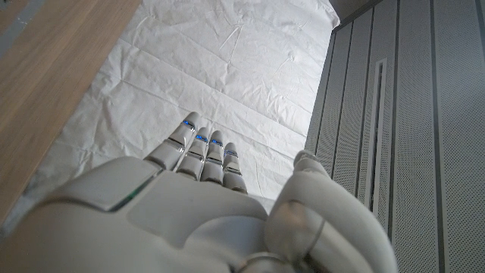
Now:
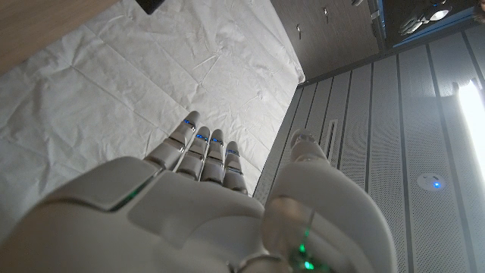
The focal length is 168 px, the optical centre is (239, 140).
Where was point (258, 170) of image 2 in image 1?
[302, 136]
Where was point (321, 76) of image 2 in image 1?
[358, 12]
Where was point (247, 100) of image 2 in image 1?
[278, 66]
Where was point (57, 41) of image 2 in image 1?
[106, 60]
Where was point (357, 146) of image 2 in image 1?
[418, 84]
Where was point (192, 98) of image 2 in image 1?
[225, 79]
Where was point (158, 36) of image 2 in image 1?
[181, 26]
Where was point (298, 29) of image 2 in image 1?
out of view
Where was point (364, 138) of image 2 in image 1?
[426, 71]
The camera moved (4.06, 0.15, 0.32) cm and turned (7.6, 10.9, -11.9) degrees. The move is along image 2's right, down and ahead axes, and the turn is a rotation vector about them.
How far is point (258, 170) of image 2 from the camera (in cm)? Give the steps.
Same point in image 1: (302, 136)
Lens distortion: small
Corrected for the turn = (302, 136) rotated by (-7.6, -10.9, 11.9) degrees = (265, 167)
Disparity in x = 265 - 258 = 7 px, too small to triangulate
Depth ≈ 86.0 cm
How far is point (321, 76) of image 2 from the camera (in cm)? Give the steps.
Same point in image 1: (358, 12)
Lens distortion: small, but non-square pixels can throw off triangulation
Depth ≈ 221.8 cm
